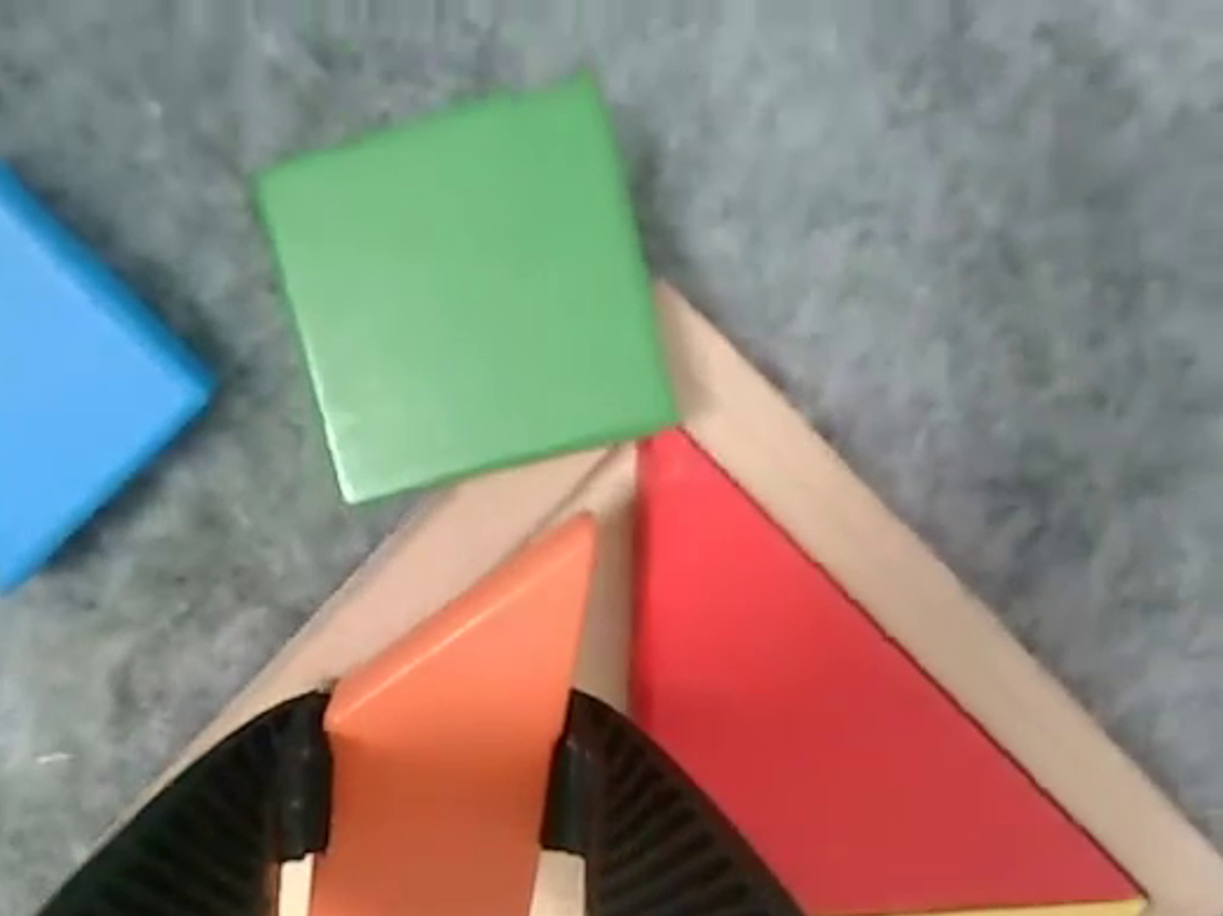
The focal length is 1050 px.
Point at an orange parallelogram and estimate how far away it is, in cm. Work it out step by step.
Pixel: (469, 633)
Edge pixels: (331, 767), (542, 808)
Apparent span = sqrt((542 - 331)^2 + (808 - 767)^2) = 215 px
Actual span ≈ 2.5 cm
Distance = focal length * actual span / apparent span = 1050 * 2.5 / 215 = 12.2 cm
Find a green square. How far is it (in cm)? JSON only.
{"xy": [460, 284], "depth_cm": 10.8}
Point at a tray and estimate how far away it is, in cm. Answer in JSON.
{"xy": [896, 589], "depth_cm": 12.8}
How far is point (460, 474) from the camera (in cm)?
11.3
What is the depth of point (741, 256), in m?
0.123
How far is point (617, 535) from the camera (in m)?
0.130
